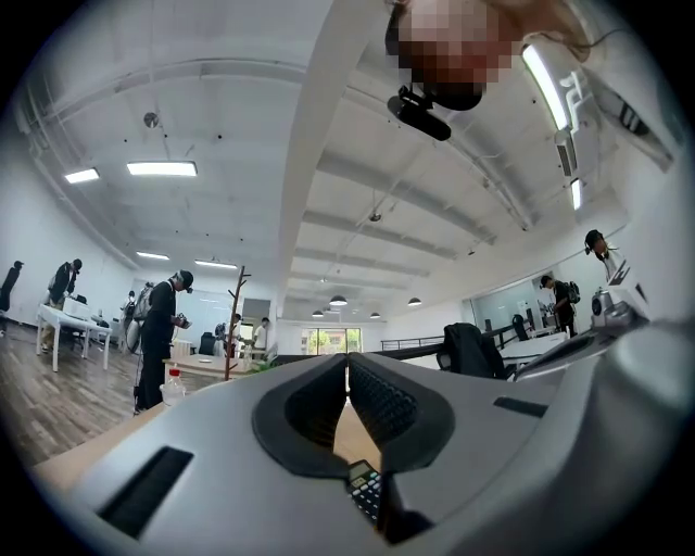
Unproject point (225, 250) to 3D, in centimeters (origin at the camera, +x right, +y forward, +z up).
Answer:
(-408.6, 477.7, 86.5)

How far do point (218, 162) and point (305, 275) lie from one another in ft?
15.530

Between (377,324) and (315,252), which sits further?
(377,324)

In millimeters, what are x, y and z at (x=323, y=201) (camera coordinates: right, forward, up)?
(-521, 3420, 1645)

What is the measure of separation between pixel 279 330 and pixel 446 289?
7.162 metres

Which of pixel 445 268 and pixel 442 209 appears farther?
pixel 445 268

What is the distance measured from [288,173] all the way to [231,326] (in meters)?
1.300

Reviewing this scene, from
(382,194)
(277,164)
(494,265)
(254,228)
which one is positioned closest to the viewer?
(277,164)

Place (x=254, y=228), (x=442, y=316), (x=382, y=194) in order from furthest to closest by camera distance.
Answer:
(x=442, y=316) → (x=254, y=228) → (x=382, y=194)

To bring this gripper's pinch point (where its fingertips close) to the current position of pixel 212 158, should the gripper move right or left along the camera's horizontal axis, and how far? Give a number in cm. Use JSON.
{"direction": "left", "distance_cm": 233.9}

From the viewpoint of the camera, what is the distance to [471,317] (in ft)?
19.784

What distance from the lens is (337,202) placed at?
3461mm

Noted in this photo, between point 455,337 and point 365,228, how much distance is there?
3.587 m

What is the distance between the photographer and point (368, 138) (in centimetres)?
206.8

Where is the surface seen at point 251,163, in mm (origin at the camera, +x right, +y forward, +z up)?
(-1659, 2297, 1964)

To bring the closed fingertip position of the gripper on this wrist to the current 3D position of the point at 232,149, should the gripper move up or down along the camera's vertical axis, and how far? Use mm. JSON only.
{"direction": "up", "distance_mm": 2129}

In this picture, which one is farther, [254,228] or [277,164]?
[254,228]

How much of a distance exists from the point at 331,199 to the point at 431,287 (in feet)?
18.463

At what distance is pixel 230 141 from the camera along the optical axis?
1.836m

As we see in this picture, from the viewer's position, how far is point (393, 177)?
2.757 metres

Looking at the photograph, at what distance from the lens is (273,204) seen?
10.808 ft

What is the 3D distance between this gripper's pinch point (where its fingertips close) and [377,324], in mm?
7603

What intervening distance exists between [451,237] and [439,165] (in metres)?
2.916

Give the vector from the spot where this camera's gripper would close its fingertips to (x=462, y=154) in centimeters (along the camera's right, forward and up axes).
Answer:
(172.7, 172.6, 188.2)

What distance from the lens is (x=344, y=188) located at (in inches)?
121.73

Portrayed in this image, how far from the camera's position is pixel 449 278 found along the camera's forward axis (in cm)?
612.3

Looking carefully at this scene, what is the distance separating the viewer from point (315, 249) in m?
5.110
